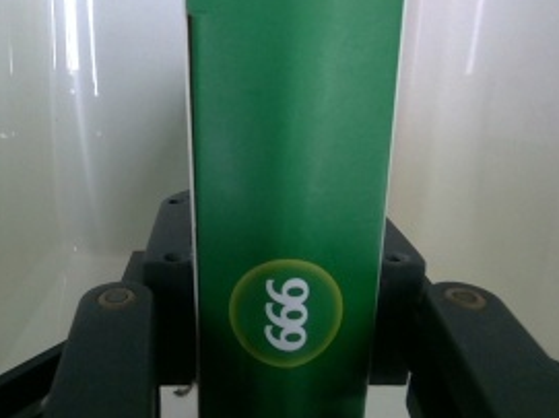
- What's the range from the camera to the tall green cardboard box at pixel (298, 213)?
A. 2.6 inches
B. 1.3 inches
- A
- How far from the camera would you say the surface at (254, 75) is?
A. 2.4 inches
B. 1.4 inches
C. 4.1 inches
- A
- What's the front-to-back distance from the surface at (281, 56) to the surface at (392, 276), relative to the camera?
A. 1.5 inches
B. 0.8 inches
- B
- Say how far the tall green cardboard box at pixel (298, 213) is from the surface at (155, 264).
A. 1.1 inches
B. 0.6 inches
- A
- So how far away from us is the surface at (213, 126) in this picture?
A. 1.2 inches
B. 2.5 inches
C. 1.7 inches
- B
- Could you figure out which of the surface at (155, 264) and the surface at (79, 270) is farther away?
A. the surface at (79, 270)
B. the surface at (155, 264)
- A
